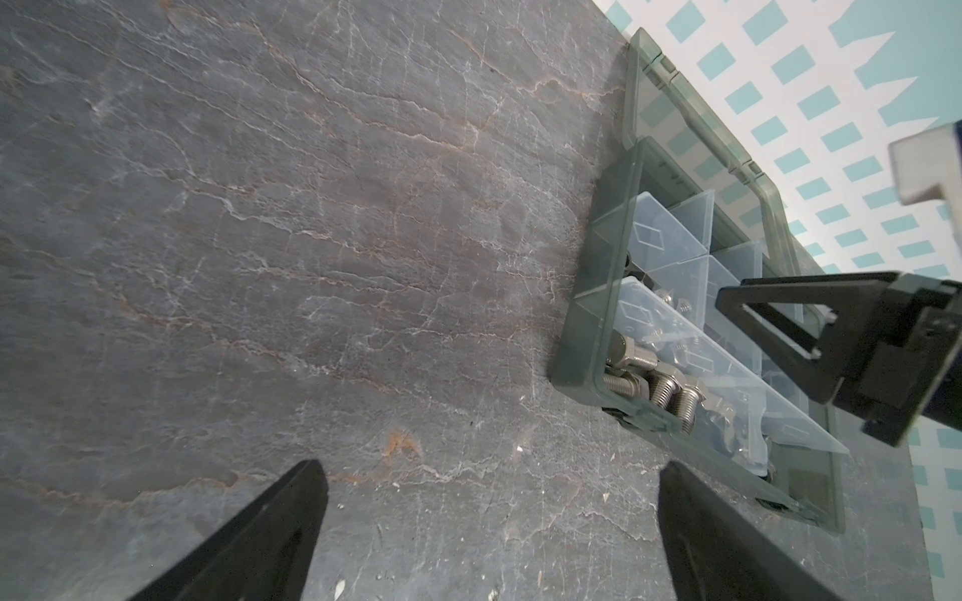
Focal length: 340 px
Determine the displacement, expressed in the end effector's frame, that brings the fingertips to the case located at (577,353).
Right: 58 millimetres, down: 38 millimetres, forward: 107 millimetres
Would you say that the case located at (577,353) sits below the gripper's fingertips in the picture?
No
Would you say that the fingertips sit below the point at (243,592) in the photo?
No
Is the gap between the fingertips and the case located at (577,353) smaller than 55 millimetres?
No
